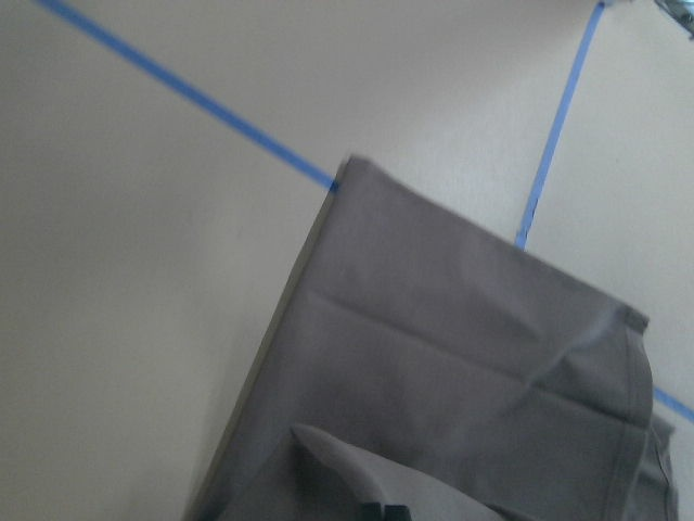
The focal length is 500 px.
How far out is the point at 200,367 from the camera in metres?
0.301

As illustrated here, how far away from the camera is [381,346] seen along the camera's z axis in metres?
0.342

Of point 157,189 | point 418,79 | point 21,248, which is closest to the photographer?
point 21,248

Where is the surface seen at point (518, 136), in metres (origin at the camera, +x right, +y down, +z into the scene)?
(0.150, -0.112, 0.443)

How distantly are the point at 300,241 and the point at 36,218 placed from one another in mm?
158

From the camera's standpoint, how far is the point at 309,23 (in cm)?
39.5

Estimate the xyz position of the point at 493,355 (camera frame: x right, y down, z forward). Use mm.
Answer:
(106, 67, 367)

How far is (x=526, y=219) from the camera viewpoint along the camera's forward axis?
0.419 m

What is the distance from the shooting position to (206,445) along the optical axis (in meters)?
0.291

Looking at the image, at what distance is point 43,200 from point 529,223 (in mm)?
351

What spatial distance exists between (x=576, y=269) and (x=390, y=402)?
8.20 inches

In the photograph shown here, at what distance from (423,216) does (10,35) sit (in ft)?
0.965

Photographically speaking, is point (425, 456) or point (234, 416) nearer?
point (234, 416)

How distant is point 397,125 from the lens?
399 millimetres

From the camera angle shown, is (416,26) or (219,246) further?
(416,26)

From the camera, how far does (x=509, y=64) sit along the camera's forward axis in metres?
0.460

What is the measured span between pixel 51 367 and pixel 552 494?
0.336 m

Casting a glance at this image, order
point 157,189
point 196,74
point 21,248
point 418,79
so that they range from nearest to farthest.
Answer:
point 21,248, point 157,189, point 196,74, point 418,79

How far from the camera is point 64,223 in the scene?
295mm

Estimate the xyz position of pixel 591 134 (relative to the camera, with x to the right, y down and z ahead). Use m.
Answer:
(0.231, -0.123, 0.478)

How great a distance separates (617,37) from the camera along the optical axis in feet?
1.723

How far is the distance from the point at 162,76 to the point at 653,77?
1.615 ft

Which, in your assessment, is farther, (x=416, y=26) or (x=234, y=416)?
(x=416, y=26)
